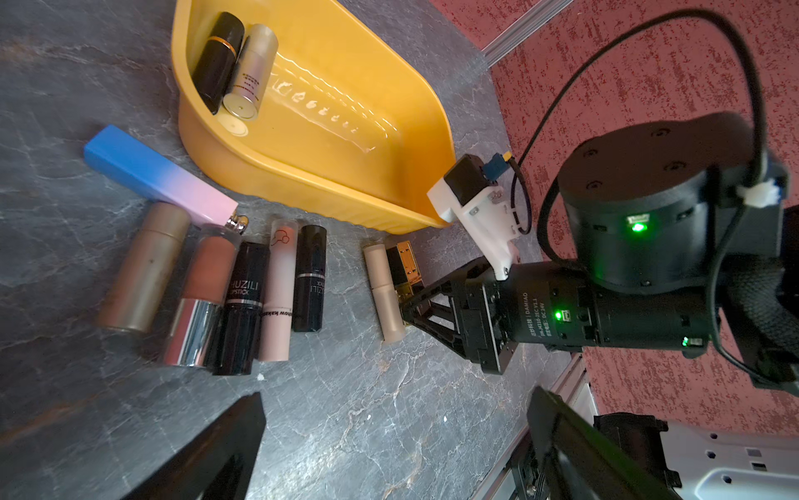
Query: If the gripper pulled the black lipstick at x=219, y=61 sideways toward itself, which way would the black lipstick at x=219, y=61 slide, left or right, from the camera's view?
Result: right
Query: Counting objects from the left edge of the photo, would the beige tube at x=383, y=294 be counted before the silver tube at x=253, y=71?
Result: no
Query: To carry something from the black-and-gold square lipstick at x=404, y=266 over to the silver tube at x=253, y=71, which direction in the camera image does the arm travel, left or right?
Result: left
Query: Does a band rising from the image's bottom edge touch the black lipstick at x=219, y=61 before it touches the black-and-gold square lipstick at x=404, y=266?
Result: no
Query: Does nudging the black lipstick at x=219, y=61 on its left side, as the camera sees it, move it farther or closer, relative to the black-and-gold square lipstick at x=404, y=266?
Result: closer
